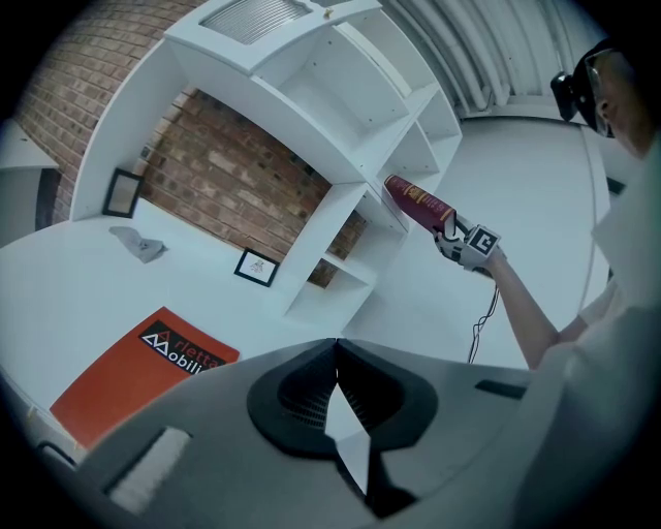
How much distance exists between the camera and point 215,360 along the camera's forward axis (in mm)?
193

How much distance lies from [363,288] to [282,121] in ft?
2.072

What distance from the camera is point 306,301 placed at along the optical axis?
0.711 m

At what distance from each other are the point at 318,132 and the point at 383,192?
0.855 ft

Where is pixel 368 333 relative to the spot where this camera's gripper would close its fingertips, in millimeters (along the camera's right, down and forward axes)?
(203, 372, 768)

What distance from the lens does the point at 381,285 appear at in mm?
957

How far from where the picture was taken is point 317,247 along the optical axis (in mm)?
473

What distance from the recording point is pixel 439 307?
653 mm

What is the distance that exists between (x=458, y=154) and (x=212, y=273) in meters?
1.642

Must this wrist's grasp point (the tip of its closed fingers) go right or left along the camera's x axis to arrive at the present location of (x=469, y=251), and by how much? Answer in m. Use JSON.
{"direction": "right", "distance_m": 0.272}

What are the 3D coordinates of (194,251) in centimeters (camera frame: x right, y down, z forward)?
(-49.1, -3.8, 44.9)

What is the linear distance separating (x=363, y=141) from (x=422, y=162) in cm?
28.2

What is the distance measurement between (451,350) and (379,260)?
521 millimetres

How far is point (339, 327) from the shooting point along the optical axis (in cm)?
63.2

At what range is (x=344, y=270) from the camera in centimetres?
51.0

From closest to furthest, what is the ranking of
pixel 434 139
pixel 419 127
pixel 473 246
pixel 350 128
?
pixel 473 246, pixel 419 127, pixel 350 128, pixel 434 139

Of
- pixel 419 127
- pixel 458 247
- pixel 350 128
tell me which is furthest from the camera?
pixel 350 128

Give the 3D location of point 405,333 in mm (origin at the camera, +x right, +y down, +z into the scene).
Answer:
(372, 365, 722)

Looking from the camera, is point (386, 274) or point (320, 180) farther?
point (386, 274)

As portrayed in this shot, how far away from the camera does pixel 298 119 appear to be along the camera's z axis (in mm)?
297

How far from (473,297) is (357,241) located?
0.610 meters

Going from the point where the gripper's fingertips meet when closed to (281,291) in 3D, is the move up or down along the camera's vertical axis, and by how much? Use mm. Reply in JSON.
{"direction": "down", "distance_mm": 51}

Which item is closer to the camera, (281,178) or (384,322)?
(281,178)

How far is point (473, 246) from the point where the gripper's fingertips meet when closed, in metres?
0.324

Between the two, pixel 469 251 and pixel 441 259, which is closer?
pixel 469 251

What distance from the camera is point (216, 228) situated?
1.767 ft

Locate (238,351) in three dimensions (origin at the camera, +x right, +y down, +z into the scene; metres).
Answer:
(-0.174, 0.165, 0.239)
